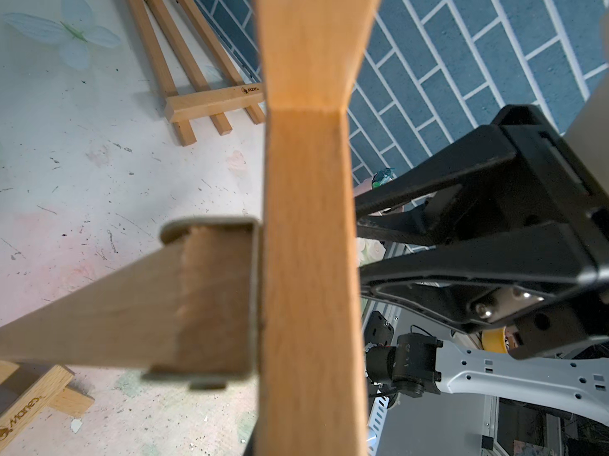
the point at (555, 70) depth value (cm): 42.6
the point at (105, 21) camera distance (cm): 40.6
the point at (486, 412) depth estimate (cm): 77.1
